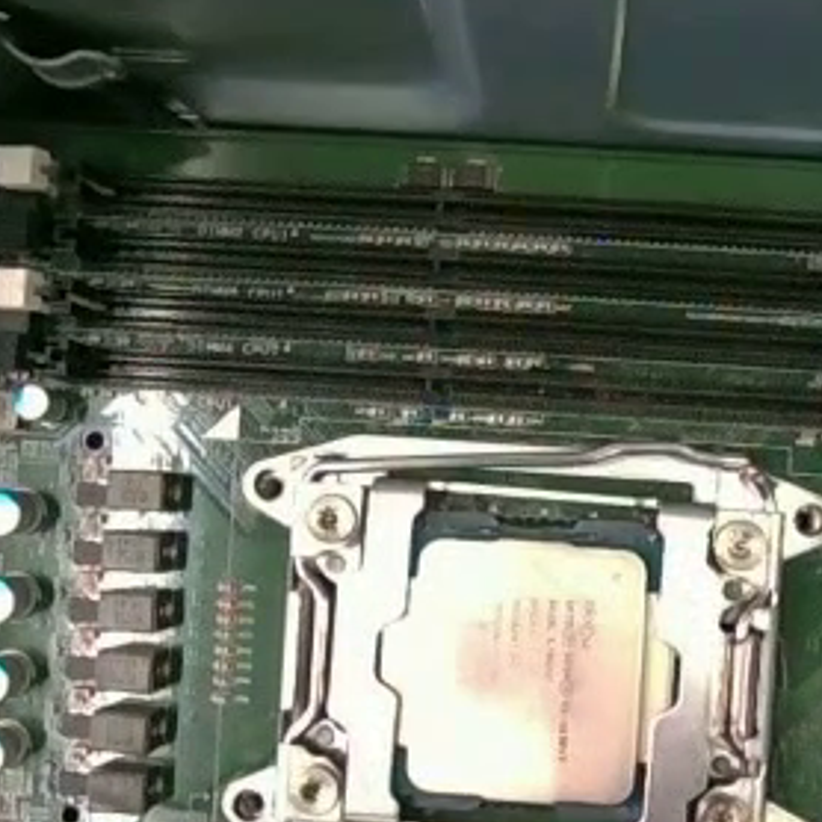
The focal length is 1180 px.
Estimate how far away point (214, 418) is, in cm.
20.5
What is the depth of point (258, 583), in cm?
20.5
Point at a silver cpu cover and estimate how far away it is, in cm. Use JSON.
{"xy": [527, 666], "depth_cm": 19.5}
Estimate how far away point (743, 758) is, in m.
0.197
